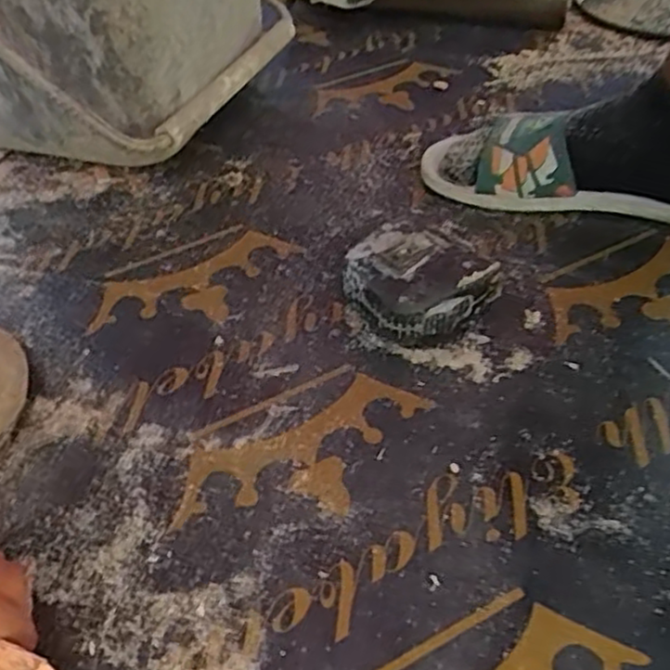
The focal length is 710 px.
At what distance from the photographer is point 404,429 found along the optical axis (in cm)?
43.9

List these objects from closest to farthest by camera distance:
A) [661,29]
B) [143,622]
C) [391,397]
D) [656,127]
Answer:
[143,622] → [391,397] → [656,127] → [661,29]

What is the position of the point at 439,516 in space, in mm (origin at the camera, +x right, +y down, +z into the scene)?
(58, 101, 398)

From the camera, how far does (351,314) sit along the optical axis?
507 millimetres

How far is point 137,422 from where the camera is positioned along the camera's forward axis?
1.480 ft

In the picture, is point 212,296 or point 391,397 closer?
point 391,397

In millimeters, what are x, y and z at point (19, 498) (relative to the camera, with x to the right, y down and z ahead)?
(-183, 95, 416)

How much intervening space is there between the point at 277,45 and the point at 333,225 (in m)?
0.239

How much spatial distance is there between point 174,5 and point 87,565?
412 millimetres

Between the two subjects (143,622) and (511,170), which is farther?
(511,170)

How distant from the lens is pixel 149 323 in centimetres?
51.4

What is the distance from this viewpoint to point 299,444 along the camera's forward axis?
43.5 centimetres

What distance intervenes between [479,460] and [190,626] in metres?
0.185

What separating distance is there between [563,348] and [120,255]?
0.344 m

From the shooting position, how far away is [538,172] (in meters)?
0.559

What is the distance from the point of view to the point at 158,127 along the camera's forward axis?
1.878ft

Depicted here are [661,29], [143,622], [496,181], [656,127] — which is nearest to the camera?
[143,622]

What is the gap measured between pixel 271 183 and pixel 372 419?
26.6cm

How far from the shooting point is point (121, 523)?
0.402 m

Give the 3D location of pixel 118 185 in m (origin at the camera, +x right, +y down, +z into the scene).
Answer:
(-0.190, -0.131, 0.626)

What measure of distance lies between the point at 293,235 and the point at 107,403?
7.88 inches

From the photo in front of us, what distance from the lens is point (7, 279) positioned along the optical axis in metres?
0.553
